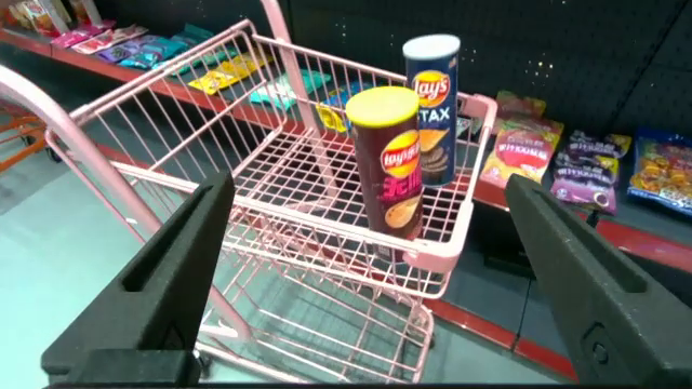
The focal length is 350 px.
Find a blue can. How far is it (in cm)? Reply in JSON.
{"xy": [436, 104], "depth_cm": 45.4}
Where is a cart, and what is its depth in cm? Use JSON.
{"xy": [421, 259], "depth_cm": 32.5}
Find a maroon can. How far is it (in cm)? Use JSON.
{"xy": [396, 163], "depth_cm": 34.2}
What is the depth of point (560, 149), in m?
0.76
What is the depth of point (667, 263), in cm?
60.0
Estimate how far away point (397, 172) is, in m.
0.35
